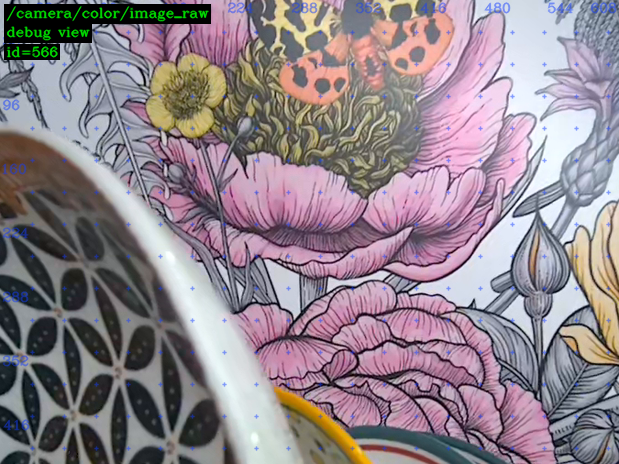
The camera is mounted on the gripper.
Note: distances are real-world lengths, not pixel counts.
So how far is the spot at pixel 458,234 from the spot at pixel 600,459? approx. 8.5 in
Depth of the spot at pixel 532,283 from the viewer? approx. 19.1 in
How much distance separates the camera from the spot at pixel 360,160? approx. 19.3 in
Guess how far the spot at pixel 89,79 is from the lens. approx. 19.6 in
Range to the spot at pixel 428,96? approx. 19.2 in
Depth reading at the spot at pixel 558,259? approx. 19.1 in
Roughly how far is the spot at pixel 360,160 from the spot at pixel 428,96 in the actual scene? approx. 2.7 in
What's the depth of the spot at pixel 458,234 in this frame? approx. 19.2 in
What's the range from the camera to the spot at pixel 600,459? approx. 19.1 in
